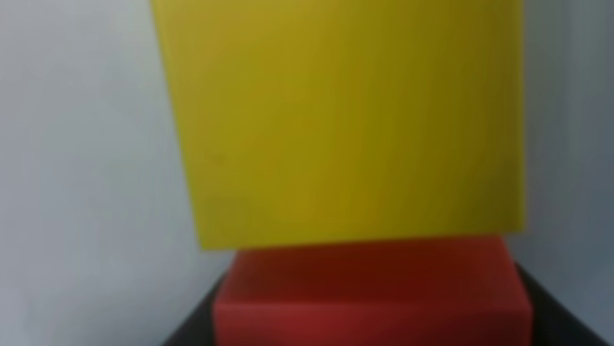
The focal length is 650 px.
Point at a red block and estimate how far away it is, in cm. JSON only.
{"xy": [373, 315], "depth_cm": 9.4}
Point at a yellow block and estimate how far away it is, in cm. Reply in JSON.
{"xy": [334, 68], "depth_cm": 7.6}
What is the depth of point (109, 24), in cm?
10.9
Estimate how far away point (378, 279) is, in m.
0.10
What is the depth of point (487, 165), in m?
0.08
